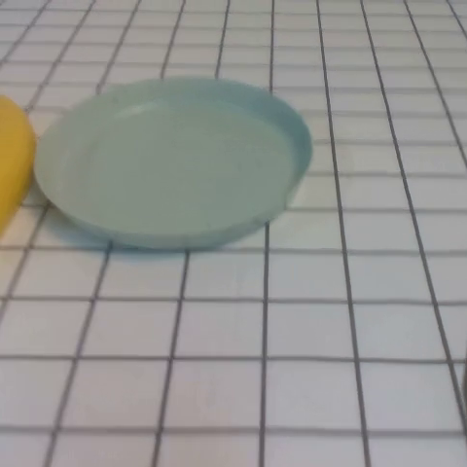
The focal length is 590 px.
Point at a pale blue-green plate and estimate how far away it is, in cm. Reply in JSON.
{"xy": [180, 162], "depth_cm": 44.6}
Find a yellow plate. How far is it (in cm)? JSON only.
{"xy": [9, 141], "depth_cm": 40.4}
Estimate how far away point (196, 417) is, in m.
0.30
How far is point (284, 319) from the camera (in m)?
0.34
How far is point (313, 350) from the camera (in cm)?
32.6
